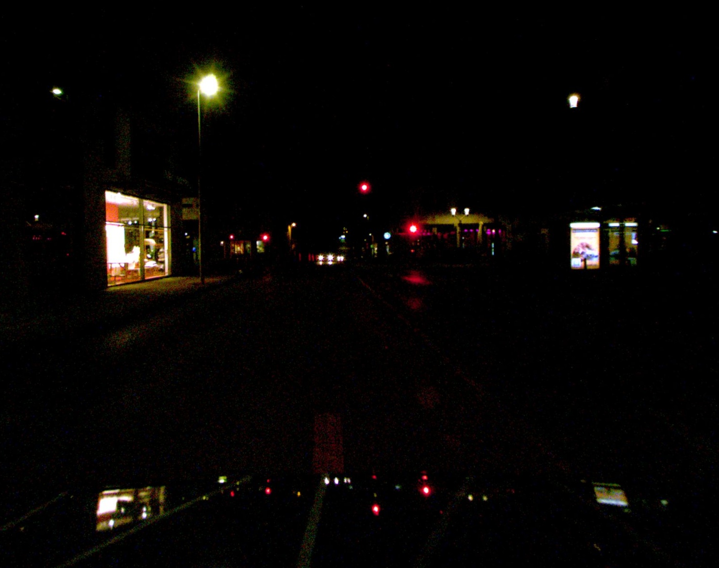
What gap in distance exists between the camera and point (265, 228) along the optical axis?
51.9m

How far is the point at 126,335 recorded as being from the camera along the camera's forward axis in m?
8.30

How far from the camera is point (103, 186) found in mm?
14380

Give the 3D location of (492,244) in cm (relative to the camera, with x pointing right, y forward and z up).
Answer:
(1036, 3531, 329)

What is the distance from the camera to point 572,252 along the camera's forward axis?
723 inches

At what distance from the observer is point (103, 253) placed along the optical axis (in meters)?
14.6

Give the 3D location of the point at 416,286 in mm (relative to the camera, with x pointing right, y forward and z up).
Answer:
(2088, 16983, -36)

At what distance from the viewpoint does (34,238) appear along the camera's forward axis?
13.4 metres

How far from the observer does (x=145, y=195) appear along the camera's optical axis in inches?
672

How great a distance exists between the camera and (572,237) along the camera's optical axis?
18325mm

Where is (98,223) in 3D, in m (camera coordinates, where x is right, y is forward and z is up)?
(-9.02, 14.26, 2.11)

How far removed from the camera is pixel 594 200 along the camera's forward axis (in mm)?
37297
